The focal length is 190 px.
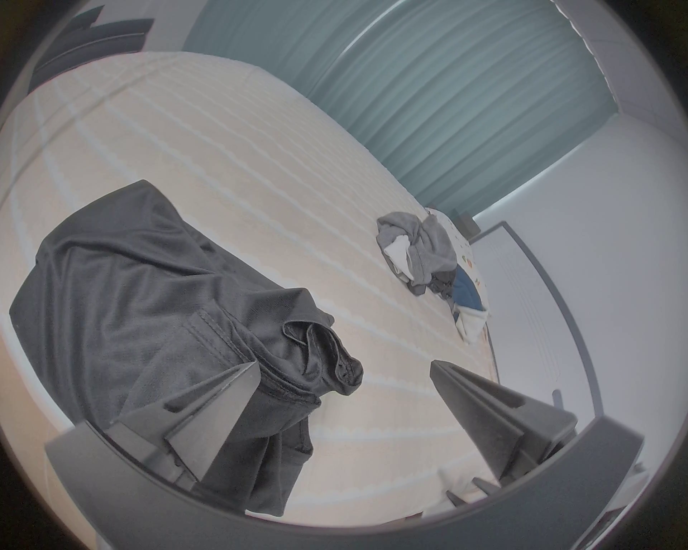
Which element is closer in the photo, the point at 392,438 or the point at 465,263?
the point at 392,438

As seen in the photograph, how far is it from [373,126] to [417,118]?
34.2 centimetres

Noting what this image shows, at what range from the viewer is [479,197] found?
1.382 m

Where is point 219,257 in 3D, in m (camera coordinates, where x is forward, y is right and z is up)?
(0.164, -0.123, 0.017)

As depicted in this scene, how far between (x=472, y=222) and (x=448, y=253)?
4.387 feet

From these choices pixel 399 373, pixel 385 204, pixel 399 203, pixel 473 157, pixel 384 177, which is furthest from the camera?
pixel 473 157

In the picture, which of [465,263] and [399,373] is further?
[465,263]

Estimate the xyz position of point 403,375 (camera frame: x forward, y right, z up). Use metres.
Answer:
(0.284, 0.101, -0.169)

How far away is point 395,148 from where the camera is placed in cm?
126.3

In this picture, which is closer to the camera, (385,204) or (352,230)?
(352,230)

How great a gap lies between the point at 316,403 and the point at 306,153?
0.538 meters

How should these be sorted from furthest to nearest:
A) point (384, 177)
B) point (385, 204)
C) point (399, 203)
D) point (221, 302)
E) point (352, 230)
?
1. point (384, 177)
2. point (399, 203)
3. point (385, 204)
4. point (352, 230)
5. point (221, 302)

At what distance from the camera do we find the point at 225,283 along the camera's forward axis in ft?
0.485

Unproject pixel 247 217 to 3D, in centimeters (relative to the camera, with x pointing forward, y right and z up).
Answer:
(22.7, -12.8, 7.7)

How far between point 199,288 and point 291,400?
122mm

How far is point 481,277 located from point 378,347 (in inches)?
37.55

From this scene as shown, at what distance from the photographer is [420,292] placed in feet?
1.436

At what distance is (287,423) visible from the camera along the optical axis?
0.127m

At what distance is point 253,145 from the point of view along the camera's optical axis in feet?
1.005

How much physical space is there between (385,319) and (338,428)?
19.1 centimetres

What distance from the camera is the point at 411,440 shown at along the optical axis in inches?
8.78

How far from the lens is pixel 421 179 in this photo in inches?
55.32

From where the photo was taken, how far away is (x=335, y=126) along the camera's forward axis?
858 mm
